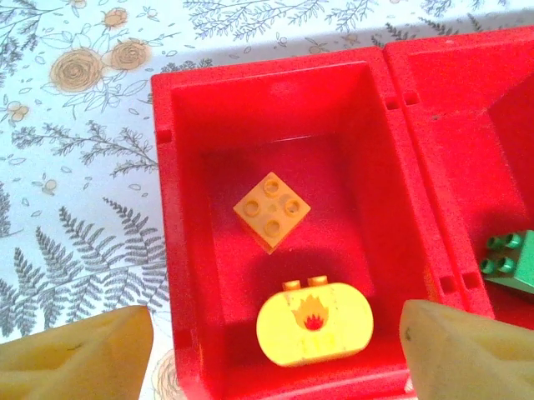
To avoid crossing, the arm entering from the image's right edge should take which object, the orange square brick at [271, 208] or the green lego at [506, 266]?
The green lego.
For an observer opposite the camera and looking at it, does the green lego at [506, 266] appear to the left of the orange square brick at [271, 208]?
Yes.
